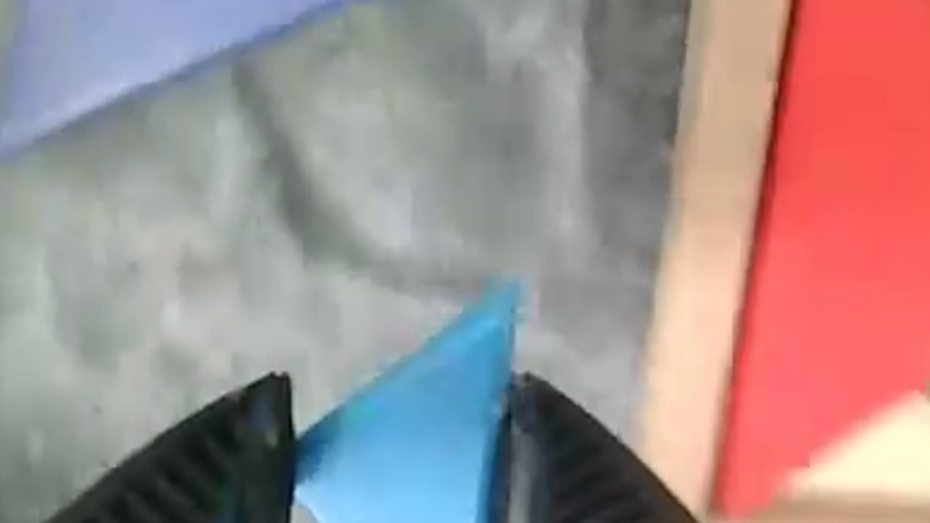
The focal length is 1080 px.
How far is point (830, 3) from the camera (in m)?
0.133
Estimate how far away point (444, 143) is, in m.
0.152
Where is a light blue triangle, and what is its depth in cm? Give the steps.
Pixel: (425, 502)
Opposite edges: (296, 462), (495, 485)
Size in the image = sqrt((495 - 296)^2 + (485 - 462)^2) = 200 px
Real size ≈ 2.3 cm
Distance from the camera = focal length * real size / size in the image = 1080 * 2.3 / 200 = 12.4 cm
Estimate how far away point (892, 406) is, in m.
0.154
